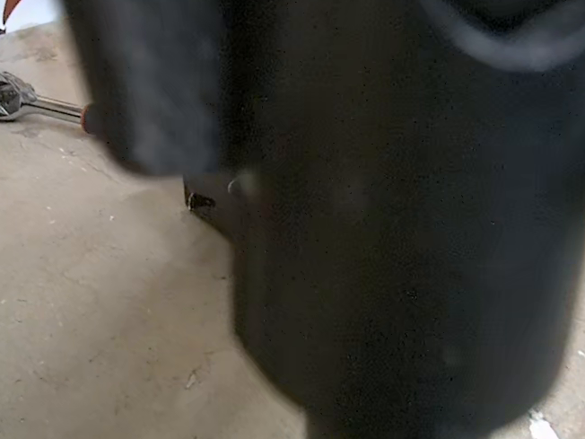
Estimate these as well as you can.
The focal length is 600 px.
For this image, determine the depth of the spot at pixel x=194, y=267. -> 0.285 meters.
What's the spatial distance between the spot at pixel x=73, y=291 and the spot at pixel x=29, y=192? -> approx 0.095 meters
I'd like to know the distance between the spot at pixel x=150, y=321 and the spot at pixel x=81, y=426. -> It's about 0.052 meters.
